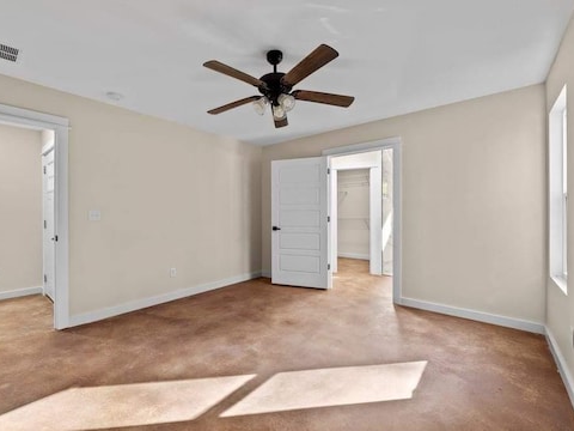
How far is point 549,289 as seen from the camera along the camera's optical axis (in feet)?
10.4

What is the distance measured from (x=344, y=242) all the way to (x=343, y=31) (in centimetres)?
638

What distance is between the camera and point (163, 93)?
319cm

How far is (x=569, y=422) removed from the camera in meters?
1.98

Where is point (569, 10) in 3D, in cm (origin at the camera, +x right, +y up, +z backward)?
(176, 129, -219)

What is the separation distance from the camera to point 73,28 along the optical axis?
1.99m

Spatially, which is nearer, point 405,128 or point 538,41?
point 538,41

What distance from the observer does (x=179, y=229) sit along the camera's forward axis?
4.29 m

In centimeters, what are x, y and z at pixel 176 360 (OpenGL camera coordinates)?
(-91, -118, -248)

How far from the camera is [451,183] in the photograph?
3866 millimetres

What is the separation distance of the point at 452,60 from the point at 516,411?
8.46 feet

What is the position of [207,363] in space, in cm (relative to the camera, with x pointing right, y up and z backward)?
(-65, -118, -246)

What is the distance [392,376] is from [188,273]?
2.99m

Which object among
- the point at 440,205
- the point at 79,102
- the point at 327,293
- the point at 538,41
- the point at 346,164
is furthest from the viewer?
the point at 346,164

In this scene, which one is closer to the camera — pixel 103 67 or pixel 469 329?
pixel 103 67

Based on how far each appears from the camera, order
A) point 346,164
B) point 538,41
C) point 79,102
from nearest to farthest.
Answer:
point 538,41 → point 79,102 → point 346,164

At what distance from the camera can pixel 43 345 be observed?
264 cm

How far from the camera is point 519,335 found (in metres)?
3.28

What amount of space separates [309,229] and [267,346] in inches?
97.8

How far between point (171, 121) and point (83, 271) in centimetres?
219

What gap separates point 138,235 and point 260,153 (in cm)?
280

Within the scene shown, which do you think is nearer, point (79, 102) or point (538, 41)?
point (538, 41)

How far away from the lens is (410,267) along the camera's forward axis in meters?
4.15
